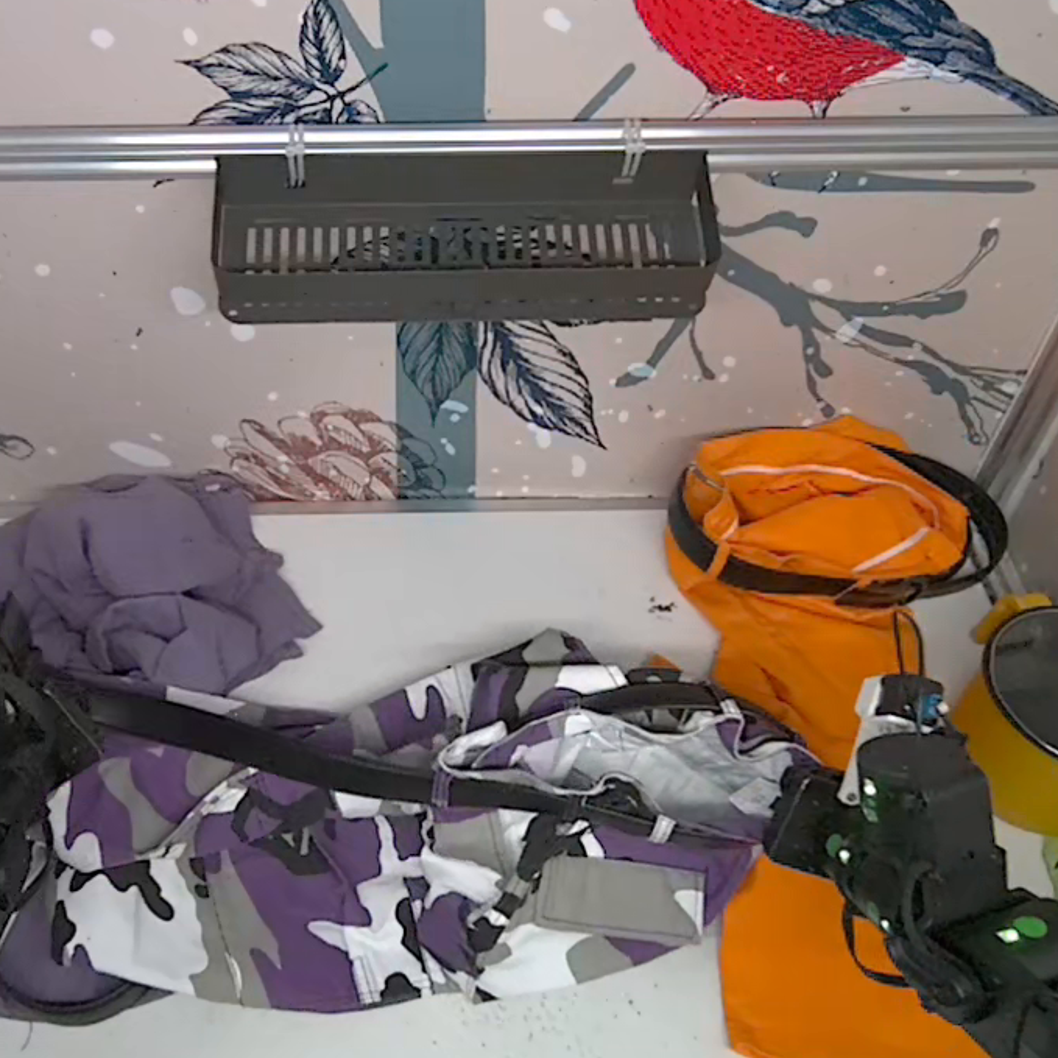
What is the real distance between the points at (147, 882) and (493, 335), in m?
0.616
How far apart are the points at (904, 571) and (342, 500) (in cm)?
58.9
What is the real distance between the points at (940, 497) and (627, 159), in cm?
51.4
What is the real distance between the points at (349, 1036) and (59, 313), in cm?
71.6
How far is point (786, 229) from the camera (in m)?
1.041
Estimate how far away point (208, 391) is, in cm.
117.1
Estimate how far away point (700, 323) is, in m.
1.120
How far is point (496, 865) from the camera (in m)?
0.866
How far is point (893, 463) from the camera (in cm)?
116.5
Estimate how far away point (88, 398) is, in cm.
117.3
